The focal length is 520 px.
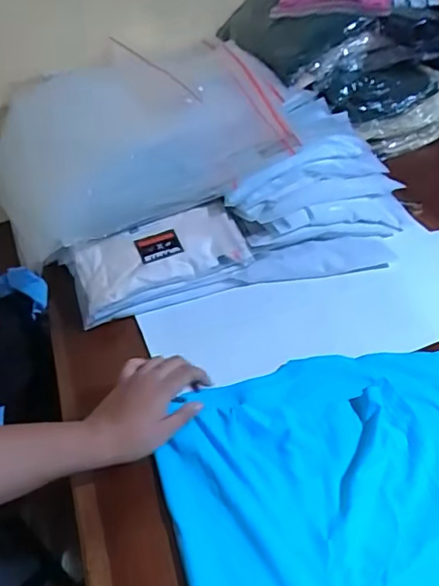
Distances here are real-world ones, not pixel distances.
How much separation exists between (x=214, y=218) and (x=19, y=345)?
0.361 m

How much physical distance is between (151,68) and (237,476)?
0.736 meters

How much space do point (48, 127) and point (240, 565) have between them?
95.2 centimetres

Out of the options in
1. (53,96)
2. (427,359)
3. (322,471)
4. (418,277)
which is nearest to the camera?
(322,471)

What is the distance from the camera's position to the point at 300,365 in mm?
624

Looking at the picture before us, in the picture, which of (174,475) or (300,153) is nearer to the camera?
(174,475)

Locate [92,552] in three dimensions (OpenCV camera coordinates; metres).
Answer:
(-0.118, 0.242, 0.488)

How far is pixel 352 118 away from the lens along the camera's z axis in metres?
0.874

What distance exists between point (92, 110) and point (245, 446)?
2.527 ft

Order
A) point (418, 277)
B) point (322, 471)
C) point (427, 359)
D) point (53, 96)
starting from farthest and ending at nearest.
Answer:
point (53, 96) > point (418, 277) > point (427, 359) > point (322, 471)

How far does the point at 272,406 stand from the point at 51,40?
29.48 inches

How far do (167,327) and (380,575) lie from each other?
1.404 ft

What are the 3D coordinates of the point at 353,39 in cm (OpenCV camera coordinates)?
(21.7, -41.0, 85.3)

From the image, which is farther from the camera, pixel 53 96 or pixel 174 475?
pixel 53 96

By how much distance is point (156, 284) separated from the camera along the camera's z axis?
2.322 feet

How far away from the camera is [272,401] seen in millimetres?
589

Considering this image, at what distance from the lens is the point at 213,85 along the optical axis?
804 mm

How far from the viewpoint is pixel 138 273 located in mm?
703

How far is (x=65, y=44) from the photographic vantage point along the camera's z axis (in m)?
0.964

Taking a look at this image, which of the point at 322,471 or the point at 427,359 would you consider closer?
the point at 322,471

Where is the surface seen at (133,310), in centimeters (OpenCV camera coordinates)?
(-11.8, 2.4, 72.6)

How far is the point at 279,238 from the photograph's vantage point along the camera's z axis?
0.753 metres

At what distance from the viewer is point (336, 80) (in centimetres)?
89.2
